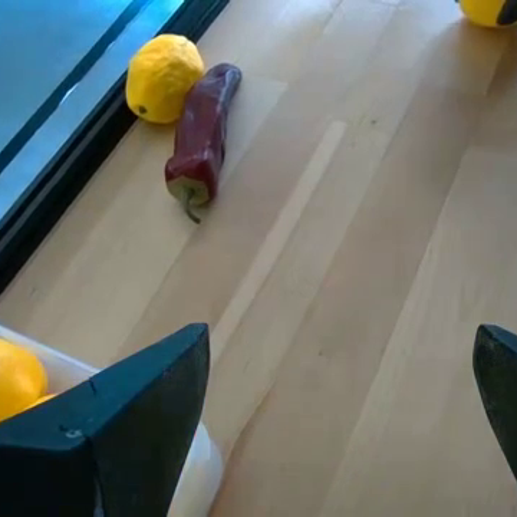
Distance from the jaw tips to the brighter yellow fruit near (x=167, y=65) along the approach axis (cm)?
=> Roughly 25.0 centimeters ahead of the tips.
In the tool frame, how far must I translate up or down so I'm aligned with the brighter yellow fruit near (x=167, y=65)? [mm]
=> You'd move 75 millimeters up.
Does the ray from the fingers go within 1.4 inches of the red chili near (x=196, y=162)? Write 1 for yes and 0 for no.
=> 0
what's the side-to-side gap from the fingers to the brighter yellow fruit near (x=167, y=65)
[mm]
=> About 106 millimeters to the left.
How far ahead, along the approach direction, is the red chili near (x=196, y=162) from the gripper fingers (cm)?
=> 19.4 centimeters or so.
